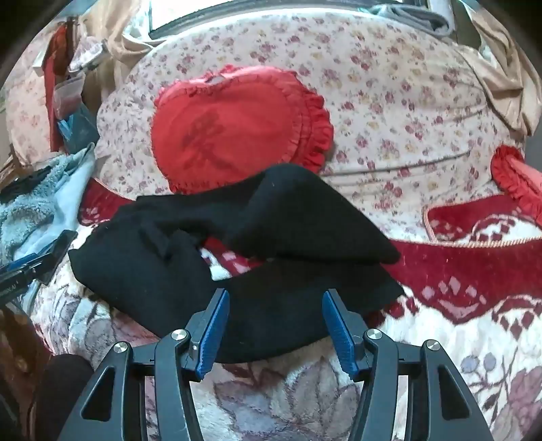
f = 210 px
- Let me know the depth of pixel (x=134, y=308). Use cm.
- Approximately 19.0 cm
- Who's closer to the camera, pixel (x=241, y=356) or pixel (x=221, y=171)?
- Pixel (x=241, y=356)
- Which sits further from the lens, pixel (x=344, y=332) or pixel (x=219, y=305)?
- Pixel (x=219, y=305)
